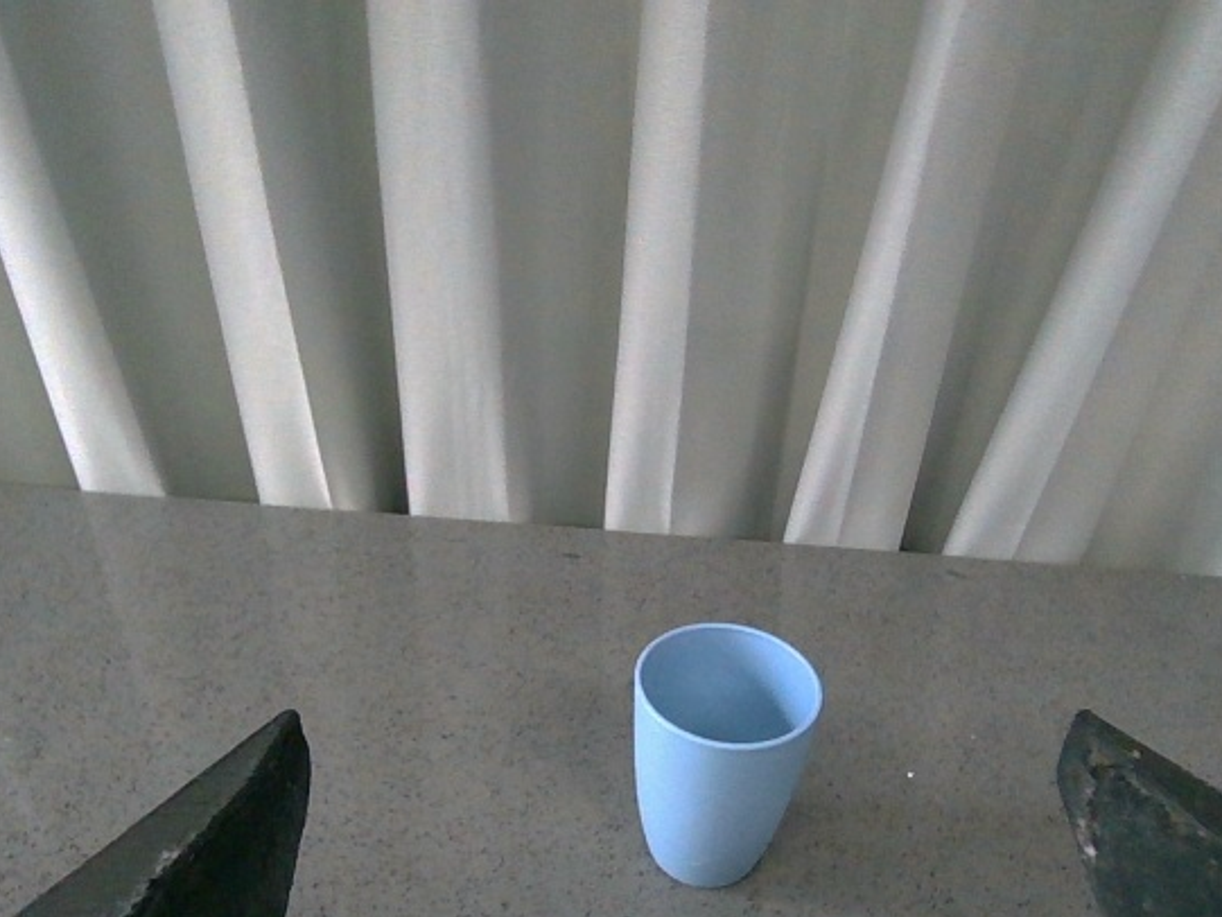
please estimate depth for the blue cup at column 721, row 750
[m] Roughly 0.348 m from the viewpoint.
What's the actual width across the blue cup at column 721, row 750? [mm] Around 71 mm, I'd say.
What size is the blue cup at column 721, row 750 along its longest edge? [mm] I'd guess 117 mm.
